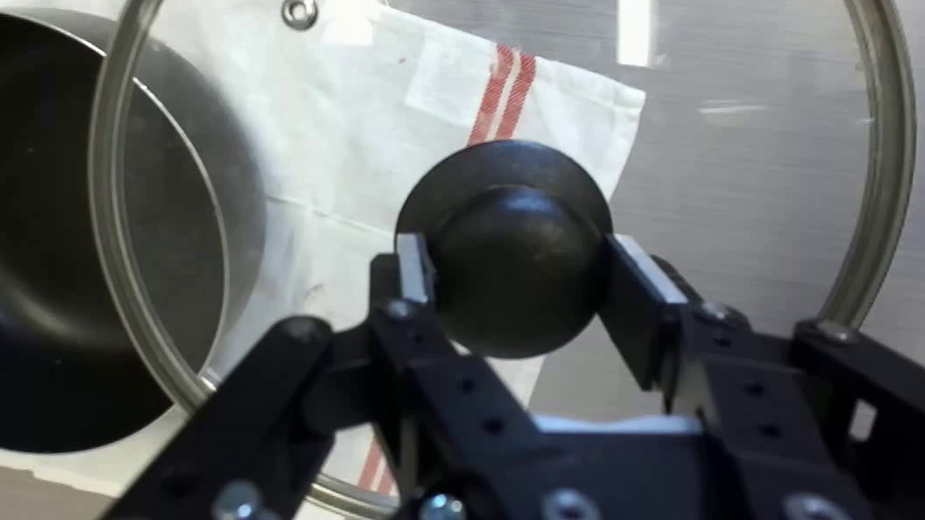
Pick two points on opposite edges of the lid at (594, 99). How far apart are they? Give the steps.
Physical size ~ 24.4 cm
Endpoints: (91, 162), (907, 60)
Apparent size = sqrt((907 - 91)**2 + (162 - 60)**2) = 822 px
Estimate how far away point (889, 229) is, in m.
0.192
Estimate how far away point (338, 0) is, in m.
0.382
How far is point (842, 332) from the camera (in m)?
0.117
